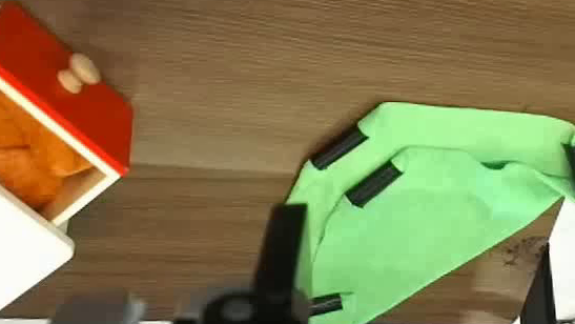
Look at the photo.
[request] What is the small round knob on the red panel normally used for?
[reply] Pulling the drawer open
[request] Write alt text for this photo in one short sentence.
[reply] A green cloth with black patches lies on a wooden surface near an open drawer with a red front.
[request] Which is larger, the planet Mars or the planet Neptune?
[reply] Neptune
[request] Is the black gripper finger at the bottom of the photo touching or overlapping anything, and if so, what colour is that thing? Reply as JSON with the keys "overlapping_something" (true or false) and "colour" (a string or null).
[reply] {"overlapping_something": true, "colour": "green"}
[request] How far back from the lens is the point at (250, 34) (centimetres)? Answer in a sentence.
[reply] The depth is 55.9cm.
